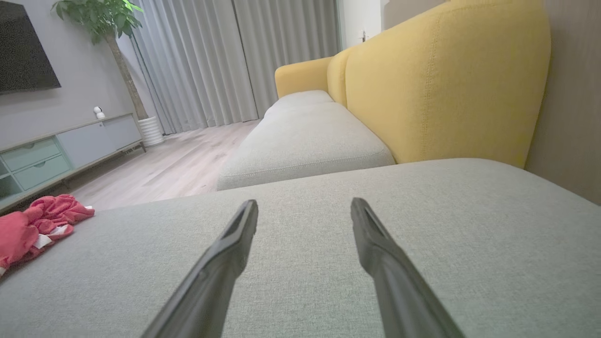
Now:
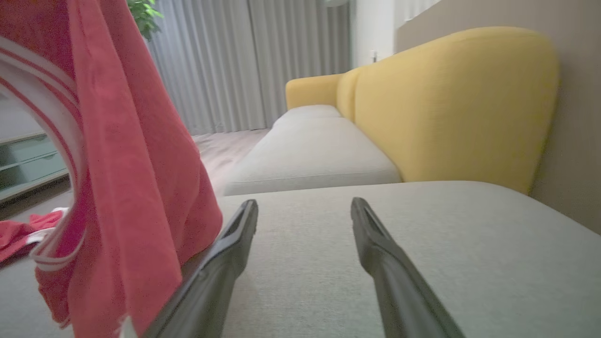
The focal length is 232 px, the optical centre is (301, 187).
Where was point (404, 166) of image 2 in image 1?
[397, 148]
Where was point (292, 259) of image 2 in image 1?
[282, 252]
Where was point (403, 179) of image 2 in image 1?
[396, 161]
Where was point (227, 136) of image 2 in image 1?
[219, 130]
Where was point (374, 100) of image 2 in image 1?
[364, 82]
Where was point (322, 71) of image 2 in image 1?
[311, 56]
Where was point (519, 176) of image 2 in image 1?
[514, 149]
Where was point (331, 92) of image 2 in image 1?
[321, 77]
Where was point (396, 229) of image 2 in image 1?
[389, 213]
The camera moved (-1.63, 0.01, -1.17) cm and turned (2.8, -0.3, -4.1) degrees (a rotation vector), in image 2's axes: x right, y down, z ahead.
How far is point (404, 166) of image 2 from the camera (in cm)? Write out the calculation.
Match in image 1: (397, 148)
Lens distortion: small
With the camera's turn undone = (397, 148) rotated by (-2.8, 0.3, 4.1) degrees = (400, 166)
Disparity in x = 400 - 404 = -4 px, too small to triangulate
Estimated depth ≈ 70.5 cm
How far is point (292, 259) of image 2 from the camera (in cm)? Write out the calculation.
Match in image 1: (282, 252)
Lens distortion: small
With the camera's turn undone = (282, 252) rotated by (-2.8, 0.3, 4.1) degrees = (278, 263)
Disparity in x = 278 - 292 = -14 px
Pixels from centre = 278 - 301 = -23 px
Depth = (focal length · move right - pixels from centre · move ahead) / disparity = (232 · (-1.63) - (-23) · (-1.17)) / (-14) = (-378.16 - 26.91) / (-14) = -405.07 / (-14) = 28.9 cm
